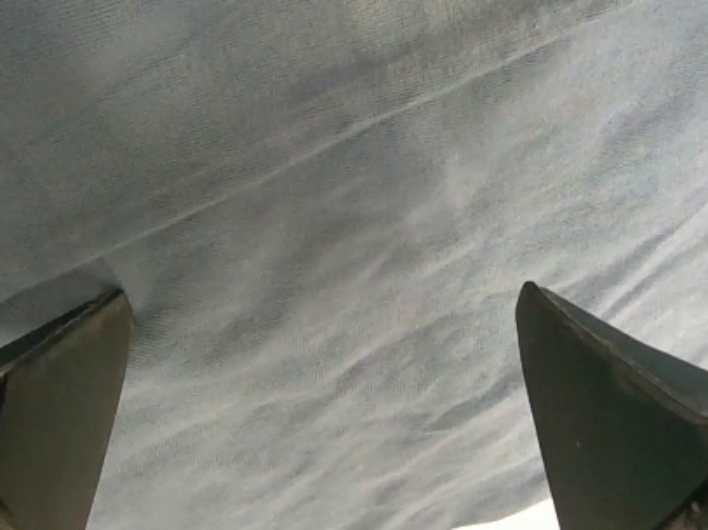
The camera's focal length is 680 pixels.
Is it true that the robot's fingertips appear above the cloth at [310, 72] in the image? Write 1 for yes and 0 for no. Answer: 0
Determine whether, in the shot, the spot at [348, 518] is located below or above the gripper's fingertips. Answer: below
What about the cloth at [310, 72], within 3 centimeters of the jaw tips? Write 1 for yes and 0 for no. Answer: 0
